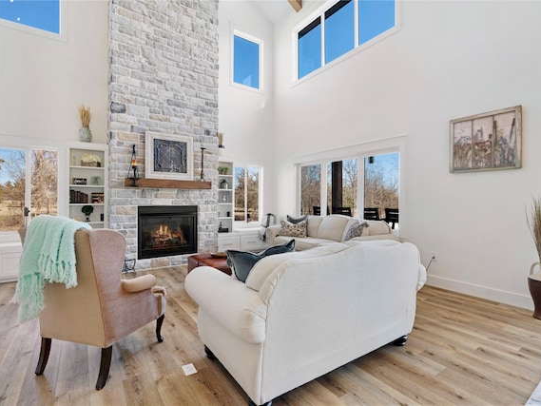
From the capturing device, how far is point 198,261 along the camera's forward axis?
377cm

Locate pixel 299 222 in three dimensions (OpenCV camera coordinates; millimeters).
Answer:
(570, 399, 5458)

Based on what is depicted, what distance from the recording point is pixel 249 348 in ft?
4.94

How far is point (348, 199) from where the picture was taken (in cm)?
555

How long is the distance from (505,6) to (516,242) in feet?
9.32

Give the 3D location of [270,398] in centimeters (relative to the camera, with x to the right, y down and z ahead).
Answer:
(0, 108, 151)

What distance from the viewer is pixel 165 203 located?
515 centimetres

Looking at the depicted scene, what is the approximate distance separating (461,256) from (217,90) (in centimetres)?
525

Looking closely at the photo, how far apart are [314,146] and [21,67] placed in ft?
17.6

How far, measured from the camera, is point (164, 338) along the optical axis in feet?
7.96

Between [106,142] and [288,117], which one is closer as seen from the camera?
[106,142]

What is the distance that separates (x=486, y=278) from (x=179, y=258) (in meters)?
4.85

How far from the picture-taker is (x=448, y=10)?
3792mm

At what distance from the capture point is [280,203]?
7159mm

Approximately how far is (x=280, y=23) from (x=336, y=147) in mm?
3999

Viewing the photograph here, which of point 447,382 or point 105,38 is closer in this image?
point 447,382

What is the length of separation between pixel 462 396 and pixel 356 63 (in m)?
5.18

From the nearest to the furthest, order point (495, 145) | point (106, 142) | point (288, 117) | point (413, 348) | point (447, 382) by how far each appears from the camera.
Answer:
point (447, 382) → point (413, 348) → point (495, 145) → point (106, 142) → point (288, 117)

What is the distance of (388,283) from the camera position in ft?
6.69

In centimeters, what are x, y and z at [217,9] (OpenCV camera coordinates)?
(-112, -405, 576)

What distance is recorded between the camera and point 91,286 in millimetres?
1758

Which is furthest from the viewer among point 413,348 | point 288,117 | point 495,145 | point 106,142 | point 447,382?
point 288,117

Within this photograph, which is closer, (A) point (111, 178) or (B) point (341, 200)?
(A) point (111, 178)
